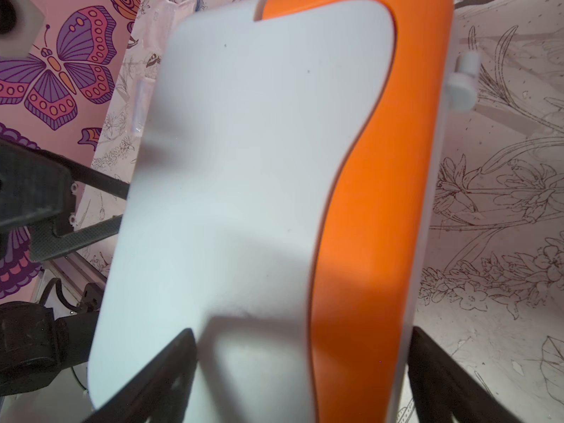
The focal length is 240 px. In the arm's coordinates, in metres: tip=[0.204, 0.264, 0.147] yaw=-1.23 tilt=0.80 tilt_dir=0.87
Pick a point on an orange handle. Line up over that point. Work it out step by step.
Orange handle: at (376, 183)
Spot straight below the gripper: (300, 343)
Error right in the image ≈ 0.035 m
Error up in the image ≈ 0.052 m
Image right, in the arm's axes = (cos(yaw), sin(yaw)) = (cos(-1.23), sin(-1.23)) = (0.334, -0.942)
Image up, in the arm's axes = (-sin(yaw), cos(yaw)) = (0.942, 0.334)
Move = error right · image right + error up · image up = 0.035 · (0.334, -0.942) + 0.052 · (0.942, 0.334) = (0.061, -0.016) m
Target = tip + move = (0.204, 0.264) + (0.061, -0.016) = (0.265, 0.248) m
Length of the move = √(0.061² + (-0.016)²) = 0.063 m
Already lined up (within 0.02 m)? 0.063 ≥ 0.02, so no
